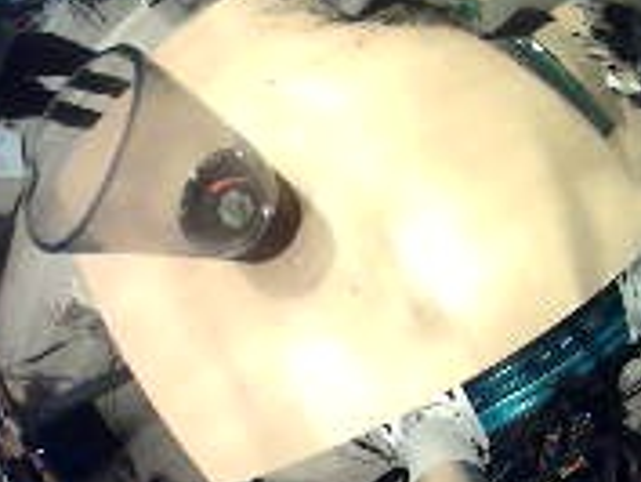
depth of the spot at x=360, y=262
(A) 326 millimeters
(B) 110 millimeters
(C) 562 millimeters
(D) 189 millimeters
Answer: (A) 326 millimeters
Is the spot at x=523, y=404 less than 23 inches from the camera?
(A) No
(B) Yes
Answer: (B) Yes
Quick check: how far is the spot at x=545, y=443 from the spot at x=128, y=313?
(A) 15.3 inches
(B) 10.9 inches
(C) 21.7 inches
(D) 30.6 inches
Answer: (D) 30.6 inches
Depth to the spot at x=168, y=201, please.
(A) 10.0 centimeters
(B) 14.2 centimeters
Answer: (B) 14.2 centimeters
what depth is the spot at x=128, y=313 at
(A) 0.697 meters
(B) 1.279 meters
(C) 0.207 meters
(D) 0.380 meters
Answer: (D) 0.380 meters
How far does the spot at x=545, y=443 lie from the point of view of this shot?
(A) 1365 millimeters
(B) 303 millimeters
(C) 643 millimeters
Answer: (B) 303 millimeters
